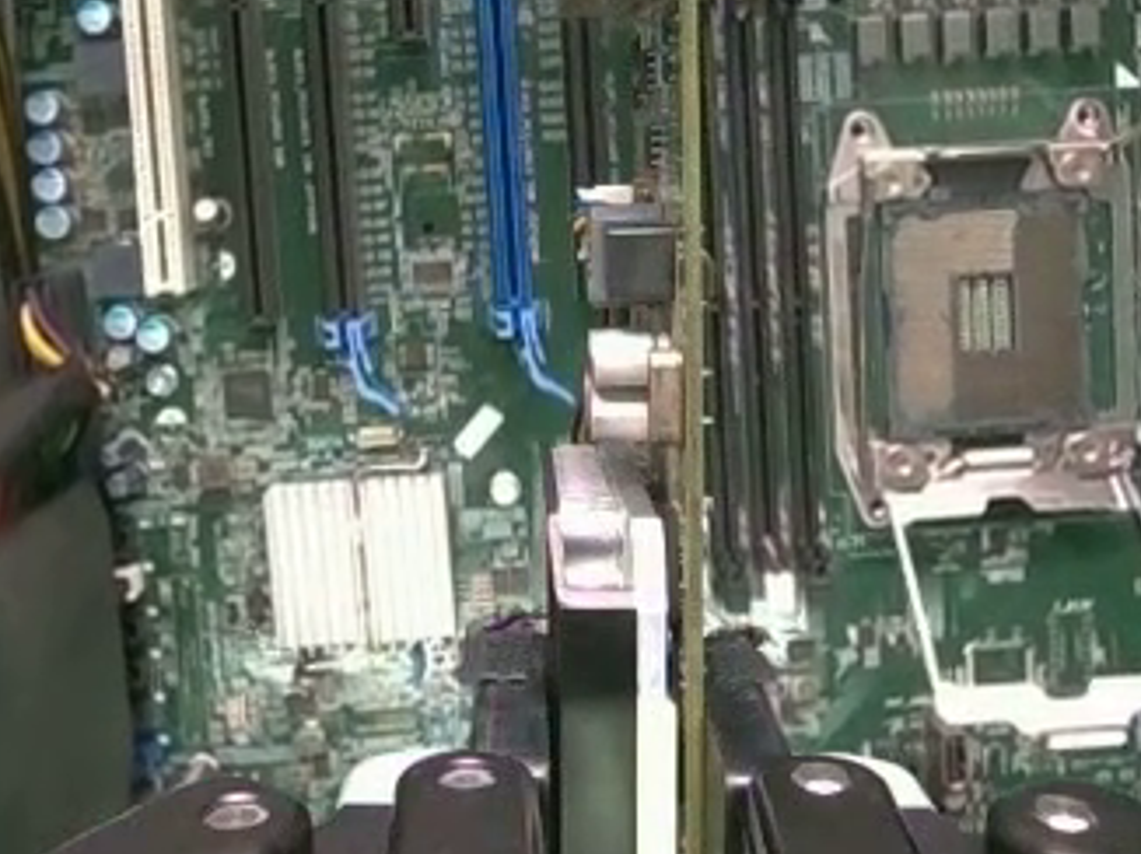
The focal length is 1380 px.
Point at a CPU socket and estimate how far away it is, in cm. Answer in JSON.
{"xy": [978, 260], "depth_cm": 33.6}
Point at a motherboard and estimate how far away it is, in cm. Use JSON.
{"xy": [355, 155], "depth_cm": 33.2}
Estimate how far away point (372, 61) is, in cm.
33.1
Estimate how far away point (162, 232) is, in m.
0.321
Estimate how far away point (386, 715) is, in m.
0.342
